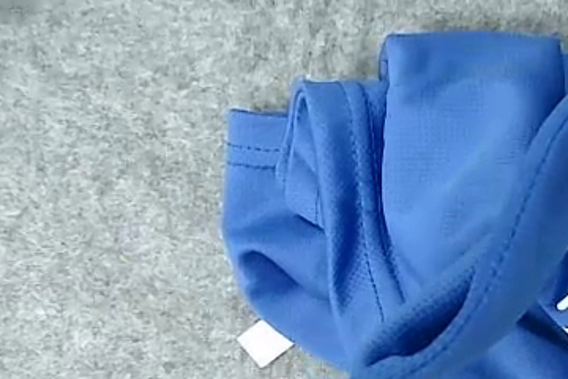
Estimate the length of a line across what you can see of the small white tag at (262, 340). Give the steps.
Real size: about 1.5 cm
Edge pixels: (251, 327), (278, 358)
Apparent size = sqrt((278 - 251)^2 + (358 - 327)^2) = 41 px
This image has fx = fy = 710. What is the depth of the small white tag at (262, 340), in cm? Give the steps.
Depth = focal length * real size / apparent size = 710 * 1.5 / 41 = 26.0 cm
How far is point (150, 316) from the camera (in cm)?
25.4
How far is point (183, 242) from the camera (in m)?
0.25
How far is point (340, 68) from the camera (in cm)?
23.4
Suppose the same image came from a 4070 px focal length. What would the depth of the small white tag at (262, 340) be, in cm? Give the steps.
Depth = focal length * real size / apparent size = 4070 * 1.5 / 41 = 148.9 cm
